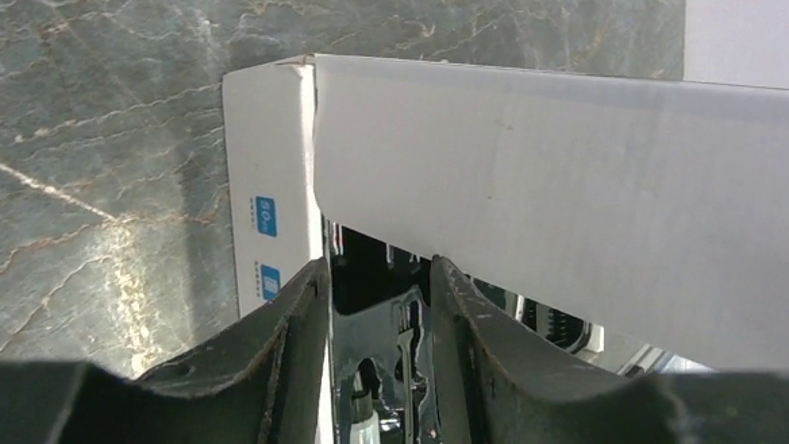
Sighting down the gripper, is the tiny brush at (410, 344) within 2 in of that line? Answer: no
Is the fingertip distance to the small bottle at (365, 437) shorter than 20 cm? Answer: yes
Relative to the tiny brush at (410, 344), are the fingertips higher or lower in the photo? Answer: higher
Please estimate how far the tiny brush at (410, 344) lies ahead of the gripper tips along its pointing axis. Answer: approximately 0.029 m
